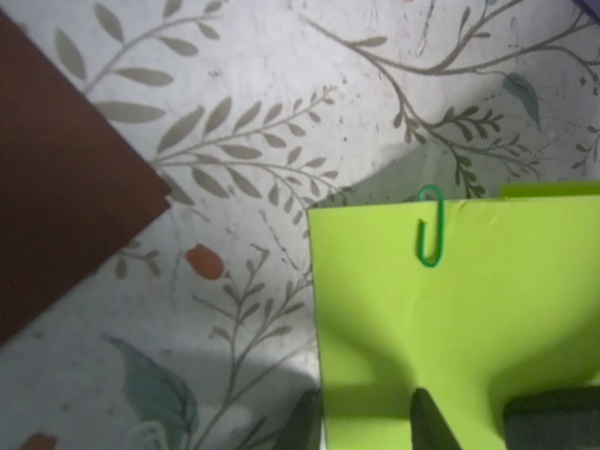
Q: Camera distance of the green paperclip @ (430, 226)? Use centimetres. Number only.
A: 8.9
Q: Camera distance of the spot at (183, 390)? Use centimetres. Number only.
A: 8.9
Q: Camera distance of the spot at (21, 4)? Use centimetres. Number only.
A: 7.1
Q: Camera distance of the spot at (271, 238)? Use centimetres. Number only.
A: 9.0
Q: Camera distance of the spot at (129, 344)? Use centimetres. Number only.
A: 8.4
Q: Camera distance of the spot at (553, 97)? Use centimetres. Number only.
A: 11.6
